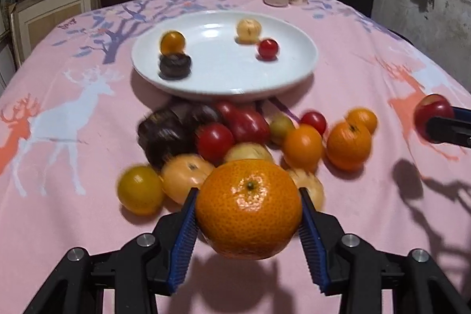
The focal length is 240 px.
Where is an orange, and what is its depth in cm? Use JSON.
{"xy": [248, 209], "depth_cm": 8.8}
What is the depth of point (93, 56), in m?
0.35
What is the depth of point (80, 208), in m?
0.16
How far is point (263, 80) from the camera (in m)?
0.30
